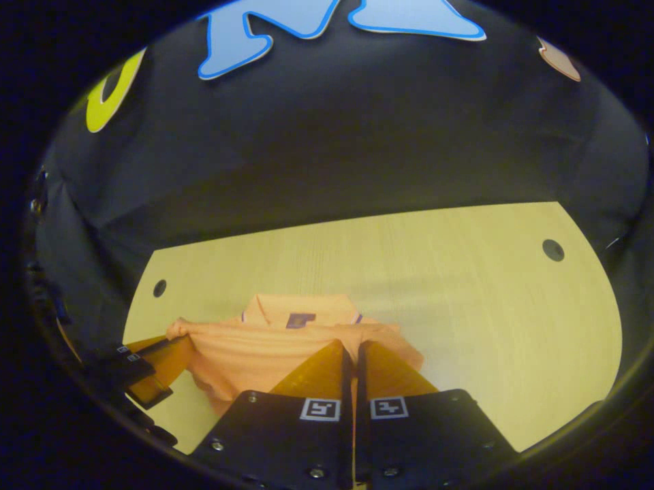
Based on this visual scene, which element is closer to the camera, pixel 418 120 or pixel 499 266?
pixel 418 120

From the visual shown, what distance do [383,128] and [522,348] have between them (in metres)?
0.397

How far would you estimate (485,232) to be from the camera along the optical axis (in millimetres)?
324

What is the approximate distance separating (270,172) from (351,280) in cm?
23.2

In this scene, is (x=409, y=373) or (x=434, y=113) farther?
(x=434, y=113)

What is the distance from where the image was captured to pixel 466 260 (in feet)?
0.991

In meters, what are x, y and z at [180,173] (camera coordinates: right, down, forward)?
(-0.270, -0.148, 0.311)

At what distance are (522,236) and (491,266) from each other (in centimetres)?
11.8

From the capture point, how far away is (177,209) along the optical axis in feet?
1.287

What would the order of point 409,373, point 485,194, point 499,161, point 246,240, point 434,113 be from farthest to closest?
point 246,240, point 485,194, point 499,161, point 434,113, point 409,373

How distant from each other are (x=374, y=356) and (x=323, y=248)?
0.302m

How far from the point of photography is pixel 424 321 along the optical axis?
0.259 metres

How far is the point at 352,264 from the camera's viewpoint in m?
0.361

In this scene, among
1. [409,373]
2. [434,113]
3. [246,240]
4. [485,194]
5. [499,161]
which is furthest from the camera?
[246,240]

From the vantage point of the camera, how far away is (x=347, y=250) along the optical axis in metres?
0.383

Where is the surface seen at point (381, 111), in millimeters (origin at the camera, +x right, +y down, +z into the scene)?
(63, -195, 223)

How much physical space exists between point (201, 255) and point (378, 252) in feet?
1.372

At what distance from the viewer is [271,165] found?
0.309 m

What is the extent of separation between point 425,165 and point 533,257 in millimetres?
271

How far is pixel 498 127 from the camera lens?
19.8 centimetres

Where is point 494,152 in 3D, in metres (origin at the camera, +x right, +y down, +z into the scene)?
(0.257, -0.172, 0.237)

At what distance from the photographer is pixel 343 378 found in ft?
0.281

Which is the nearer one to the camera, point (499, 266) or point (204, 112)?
point (204, 112)
